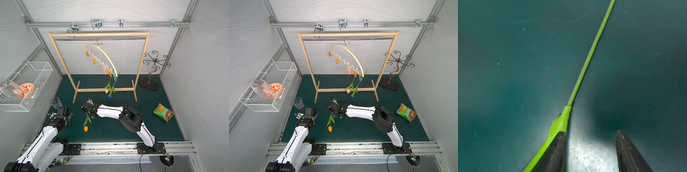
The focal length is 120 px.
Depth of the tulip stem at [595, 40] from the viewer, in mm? Measured from the camera, the tulip stem at [595, 40] is 144 mm away.
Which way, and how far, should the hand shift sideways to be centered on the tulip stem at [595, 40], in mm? The left/right displacement of the tulip stem at [595, 40] relative to the tool tip is 4 mm right.
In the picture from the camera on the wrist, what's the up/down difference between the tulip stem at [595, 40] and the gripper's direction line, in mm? In the wrist camera image, the vertical offset of the tulip stem at [595, 40] from the gripper's pointing line is 54 mm up.
